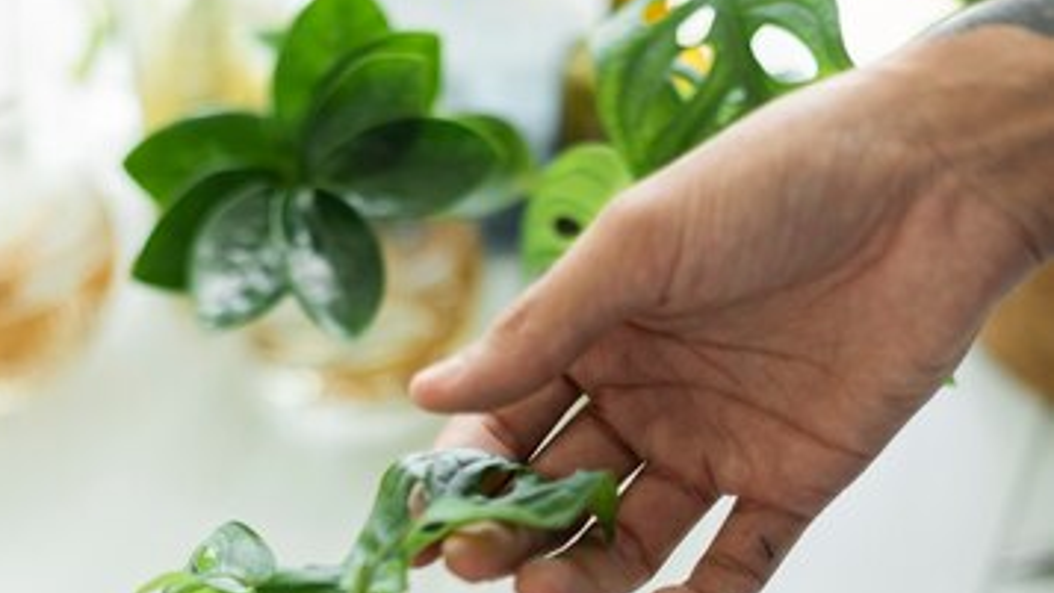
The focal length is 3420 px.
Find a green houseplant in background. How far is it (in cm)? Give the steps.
Location: (332, 199)
Endpoints: (205, 323), (438, 89)
Size in pixels = √((438 - 205)² + (323 - 89)²) = 330 px
Physical size ≈ 10.8 cm
Distance from the camera = focal length · physical size / size in pixels = 3420 · 10.8 / 330 = 111.9 cm
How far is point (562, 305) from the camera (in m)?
0.947
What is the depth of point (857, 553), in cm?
121.7
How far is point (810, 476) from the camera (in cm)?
102.7
